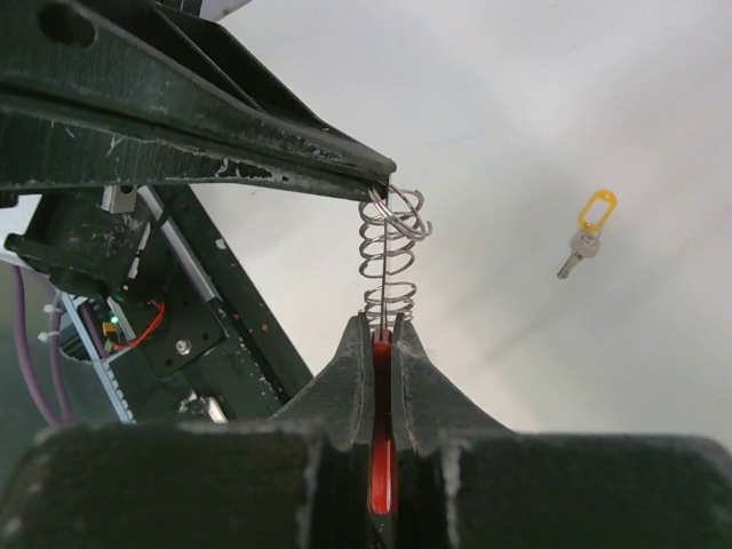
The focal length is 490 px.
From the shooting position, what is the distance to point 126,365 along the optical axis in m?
0.47

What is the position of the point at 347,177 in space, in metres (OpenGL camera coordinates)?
(-0.005, 0.026, -0.133)

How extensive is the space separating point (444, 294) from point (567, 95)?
10.09 inches

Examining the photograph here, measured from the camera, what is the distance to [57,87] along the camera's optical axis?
0.337 ft

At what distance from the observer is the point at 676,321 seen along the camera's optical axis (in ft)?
1.39

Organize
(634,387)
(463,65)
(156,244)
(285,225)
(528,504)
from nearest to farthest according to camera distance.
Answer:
(528,504)
(634,387)
(156,244)
(285,225)
(463,65)

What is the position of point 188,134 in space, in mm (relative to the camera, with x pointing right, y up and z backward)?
(-41, 33, -116)

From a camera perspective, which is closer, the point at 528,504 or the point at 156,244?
the point at 528,504

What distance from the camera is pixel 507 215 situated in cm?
47.6

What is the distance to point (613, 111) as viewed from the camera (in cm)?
49.8

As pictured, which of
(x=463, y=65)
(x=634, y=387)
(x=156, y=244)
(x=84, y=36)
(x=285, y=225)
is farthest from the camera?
(x=463, y=65)

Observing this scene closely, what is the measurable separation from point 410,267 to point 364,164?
343mm

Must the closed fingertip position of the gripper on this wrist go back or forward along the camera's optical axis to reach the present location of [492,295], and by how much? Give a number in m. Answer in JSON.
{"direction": "forward", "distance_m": 0.303}

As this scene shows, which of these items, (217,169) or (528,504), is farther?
(217,169)

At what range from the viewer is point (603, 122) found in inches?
19.49

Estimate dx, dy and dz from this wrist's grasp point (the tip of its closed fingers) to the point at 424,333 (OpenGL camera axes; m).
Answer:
(0.049, -0.037, -0.300)

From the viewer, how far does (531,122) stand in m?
0.51

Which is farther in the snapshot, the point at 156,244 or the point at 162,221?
the point at 162,221

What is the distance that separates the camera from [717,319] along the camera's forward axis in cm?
42.0

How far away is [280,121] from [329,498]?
101mm

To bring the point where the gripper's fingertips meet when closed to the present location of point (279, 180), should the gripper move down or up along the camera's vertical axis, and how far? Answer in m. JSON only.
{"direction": "up", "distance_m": 0.041}

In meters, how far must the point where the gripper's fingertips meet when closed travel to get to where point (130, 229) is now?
0.30

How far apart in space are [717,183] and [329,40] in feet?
1.44

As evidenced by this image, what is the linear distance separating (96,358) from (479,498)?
52.2cm

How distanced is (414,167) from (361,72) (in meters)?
0.14

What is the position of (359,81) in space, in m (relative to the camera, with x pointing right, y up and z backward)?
(-0.007, 0.214, -0.548)

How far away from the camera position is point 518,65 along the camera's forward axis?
0.53 m
